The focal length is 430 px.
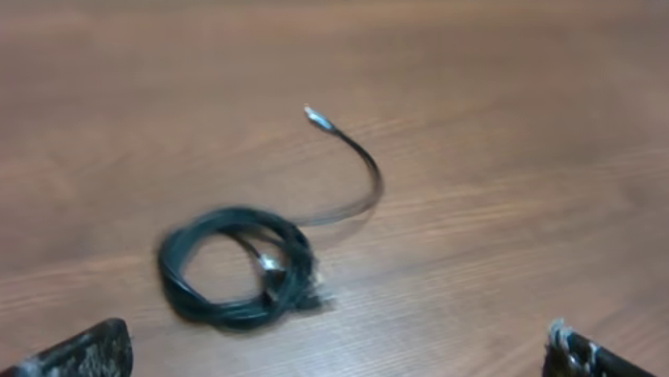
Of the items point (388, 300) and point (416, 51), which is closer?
point (388, 300)

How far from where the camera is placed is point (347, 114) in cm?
50.5

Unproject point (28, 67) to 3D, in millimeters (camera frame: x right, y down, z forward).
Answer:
(-339, -134, 476)

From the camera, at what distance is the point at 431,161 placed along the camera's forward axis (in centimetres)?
47.9

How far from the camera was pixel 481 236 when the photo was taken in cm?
42.8

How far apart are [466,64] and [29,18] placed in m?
0.566

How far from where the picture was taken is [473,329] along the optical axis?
1.203 feet

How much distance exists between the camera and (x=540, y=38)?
67.6 cm

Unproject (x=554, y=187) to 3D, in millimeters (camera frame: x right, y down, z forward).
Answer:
(254, -1, 483)

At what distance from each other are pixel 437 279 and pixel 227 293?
7.44 inches

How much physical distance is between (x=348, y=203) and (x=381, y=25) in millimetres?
331

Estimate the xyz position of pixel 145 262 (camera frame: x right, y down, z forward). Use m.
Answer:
(-0.159, 0.063, 0.361)

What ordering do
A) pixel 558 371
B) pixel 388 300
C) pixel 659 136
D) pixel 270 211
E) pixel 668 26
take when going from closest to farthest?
1. pixel 558 371
2. pixel 388 300
3. pixel 270 211
4. pixel 659 136
5. pixel 668 26

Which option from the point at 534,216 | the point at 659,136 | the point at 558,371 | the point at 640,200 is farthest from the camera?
the point at 659,136

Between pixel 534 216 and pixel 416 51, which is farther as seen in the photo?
pixel 416 51

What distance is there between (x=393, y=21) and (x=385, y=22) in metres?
0.015

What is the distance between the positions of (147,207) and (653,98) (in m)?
0.709

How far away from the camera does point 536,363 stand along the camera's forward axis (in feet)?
1.169

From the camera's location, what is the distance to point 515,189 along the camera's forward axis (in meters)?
0.474

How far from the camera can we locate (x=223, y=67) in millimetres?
522

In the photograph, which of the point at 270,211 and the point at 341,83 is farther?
the point at 341,83

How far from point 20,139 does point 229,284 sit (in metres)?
0.259

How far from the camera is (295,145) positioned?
46.3cm
